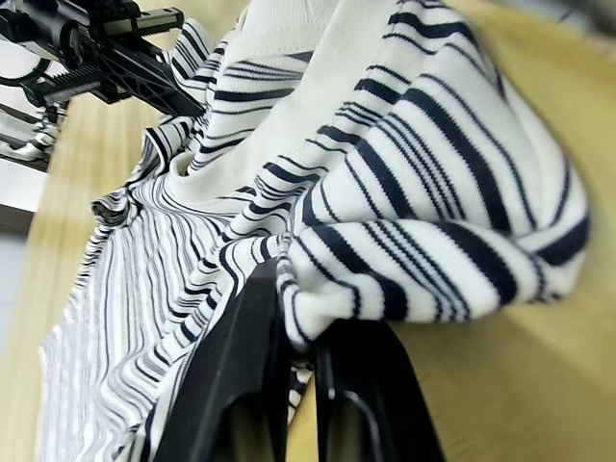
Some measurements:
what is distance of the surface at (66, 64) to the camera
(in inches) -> approximately 8.0 in
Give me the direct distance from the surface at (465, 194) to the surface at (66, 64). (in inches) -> approximately 10.8 in
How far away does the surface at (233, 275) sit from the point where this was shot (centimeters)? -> approximately 12.7 cm
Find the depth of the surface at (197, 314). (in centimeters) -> approximately 14.9 cm
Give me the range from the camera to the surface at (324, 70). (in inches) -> approximately 4.3 in
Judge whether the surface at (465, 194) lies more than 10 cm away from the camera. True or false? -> false
